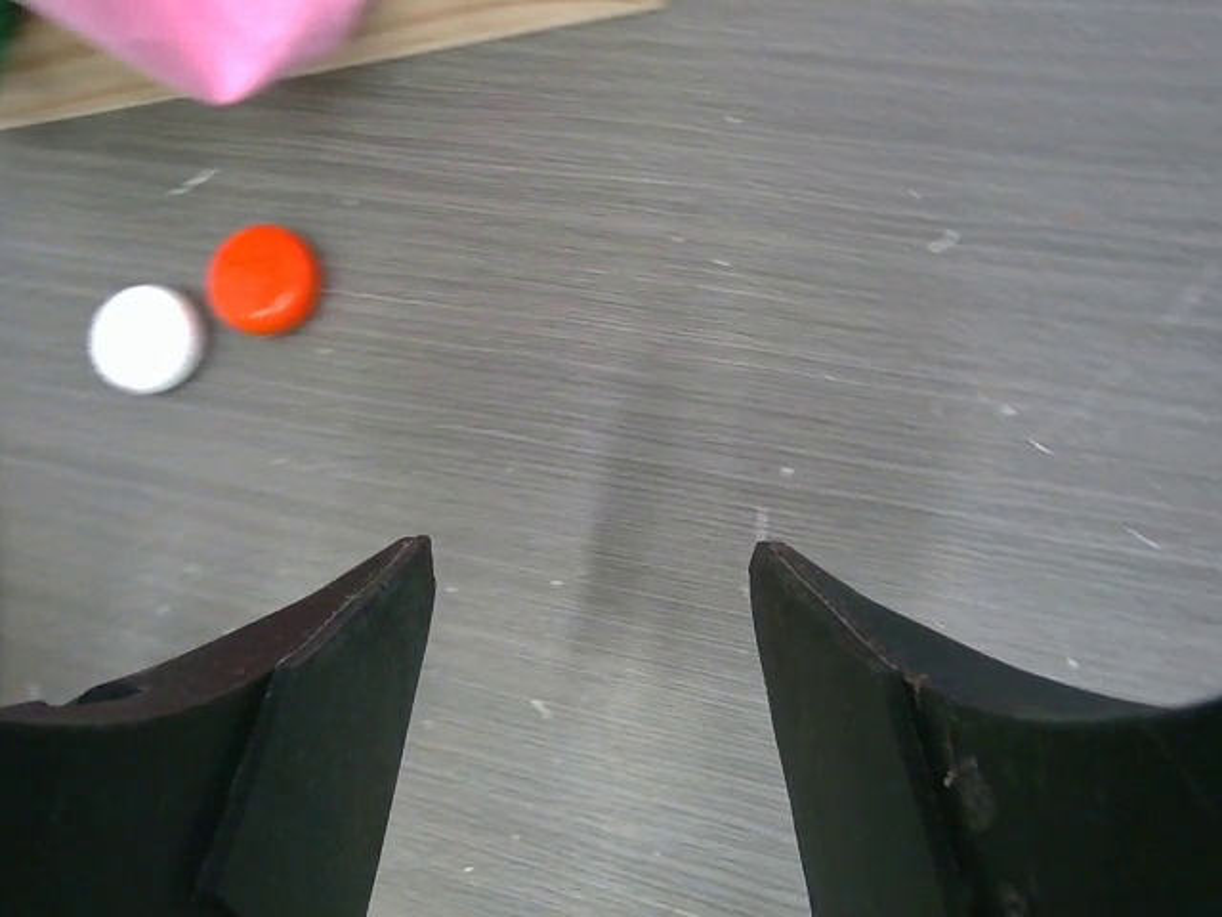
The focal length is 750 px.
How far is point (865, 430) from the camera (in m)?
0.295
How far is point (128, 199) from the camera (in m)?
0.362
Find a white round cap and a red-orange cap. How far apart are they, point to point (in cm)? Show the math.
White round cap: pixel (146, 333), depth ≈ 32.9 cm
Red-orange cap: pixel (264, 272), depth ≈ 32.4 cm
Offset across the image ≈ 6.1 cm
Depth offset = 32.9 - 32.4 = 0.5 cm
Total distance = √(offset across the image² + depth offset²) = √(6.1² + 0.5²) = 6.1 cm
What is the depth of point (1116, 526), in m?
0.277
